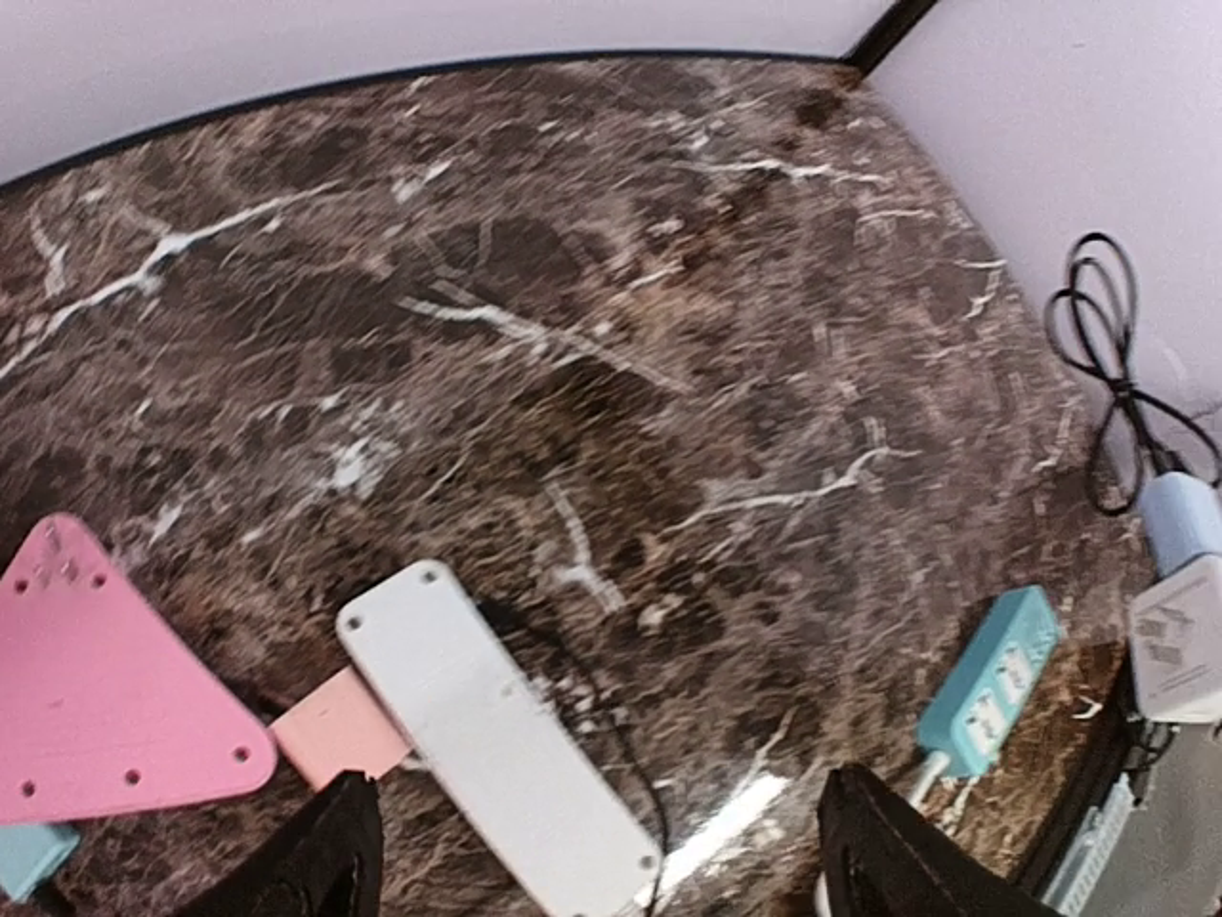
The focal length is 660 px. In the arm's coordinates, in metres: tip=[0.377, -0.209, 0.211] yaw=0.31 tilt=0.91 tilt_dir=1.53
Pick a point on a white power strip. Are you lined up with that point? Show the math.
White power strip: at (497, 736)
Where the gripper would land, going straight down: (440, 764)
Error right in the picture ≈ 0.021 m
Error up in the picture ≈ 0.012 m
Picture right, in the arm's axes = (cos(yaw), sin(yaw)) = (cos(0.31), sin(0.31)) = (0.952, 0.305)
Picture up, in the arm's axes = (-sin(yaw), cos(yaw)) = (-0.305, 0.952)
Move = error right × picture right + error up × picture up = 0.021 × (0.952, 0.305) + 0.012 × (-0.305, 0.952) = (0.016, 0.018) m
Goal = tip + move = (0.377, -0.209) + (0.016, 0.018) = (0.393, -0.191) m
Length of the move = √(0.016² + 0.018²) = 0.024 m
Lined up (within 0.02 m)? 0.024 ≥ 0.02, so no
